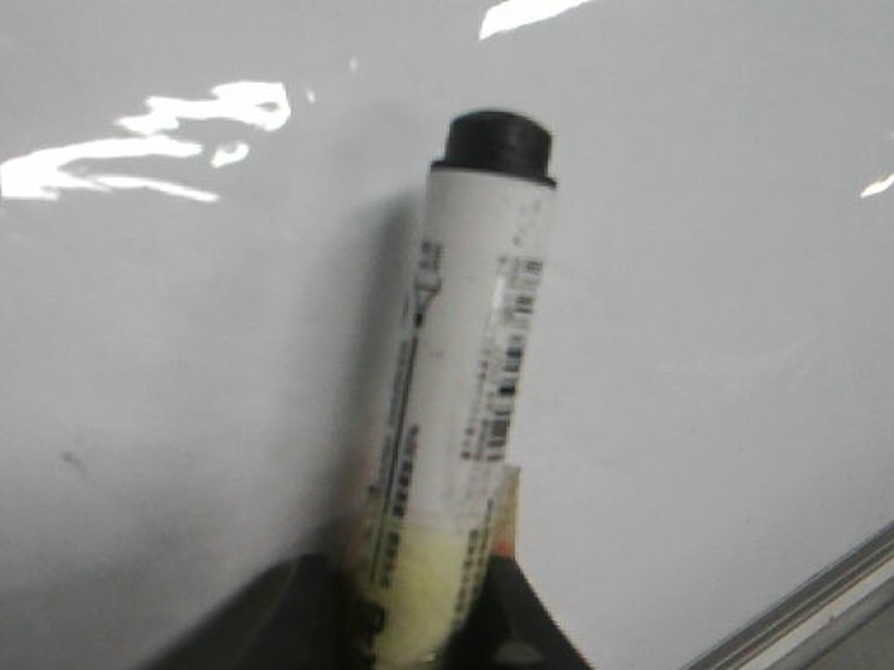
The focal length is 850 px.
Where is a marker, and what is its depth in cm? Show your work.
Location: (414, 569)
Endpoints: (381, 460), (500, 483)
Apparent size = √((500 − 381)² + (483 − 460)²) = 121 px
Physical size ≈ 1.5 cm
Distance from the camera = focal length × physical size / apparent size = 850 × 1.5 / 121 = 10.5 cm
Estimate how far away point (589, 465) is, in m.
0.16
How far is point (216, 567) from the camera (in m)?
0.12
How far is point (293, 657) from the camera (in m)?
0.09
